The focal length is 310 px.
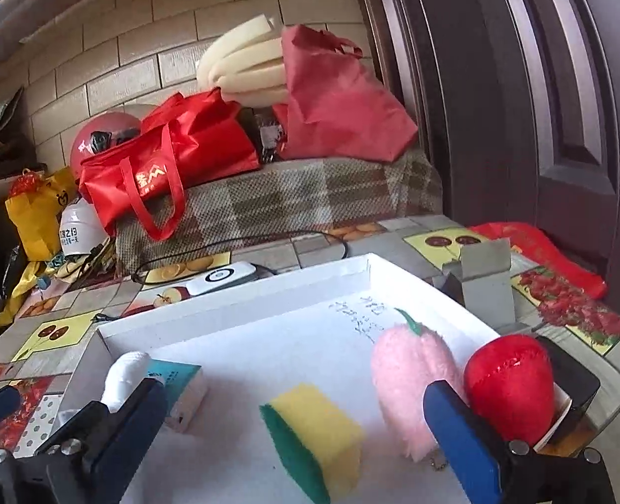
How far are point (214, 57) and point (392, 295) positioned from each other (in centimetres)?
63.7

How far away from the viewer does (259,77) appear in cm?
61.0

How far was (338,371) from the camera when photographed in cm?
21.6

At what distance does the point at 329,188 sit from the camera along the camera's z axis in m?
0.596

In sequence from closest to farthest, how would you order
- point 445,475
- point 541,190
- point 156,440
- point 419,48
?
point 445,475, point 156,440, point 541,190, point 419,48

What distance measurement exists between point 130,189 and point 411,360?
598 mm

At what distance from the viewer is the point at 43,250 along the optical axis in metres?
0.626

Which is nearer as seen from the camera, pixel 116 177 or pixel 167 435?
pixel 167 435

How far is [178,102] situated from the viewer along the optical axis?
1.944 feet

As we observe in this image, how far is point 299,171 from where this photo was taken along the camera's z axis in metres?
0.592

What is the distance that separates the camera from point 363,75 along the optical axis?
56.0 cm

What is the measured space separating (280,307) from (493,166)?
61.9cm

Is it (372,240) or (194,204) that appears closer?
(372,240)

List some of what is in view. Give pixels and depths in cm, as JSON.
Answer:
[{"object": "white tray", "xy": [249, 318], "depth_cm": 28.9}]

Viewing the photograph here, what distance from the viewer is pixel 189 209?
59.3 centimetres

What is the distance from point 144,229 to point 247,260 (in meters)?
0.274

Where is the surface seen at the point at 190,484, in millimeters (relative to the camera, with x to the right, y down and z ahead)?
(-69, 133, 130)

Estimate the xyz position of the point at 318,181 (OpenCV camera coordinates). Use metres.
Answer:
(0.017, -0.139, 0.595)
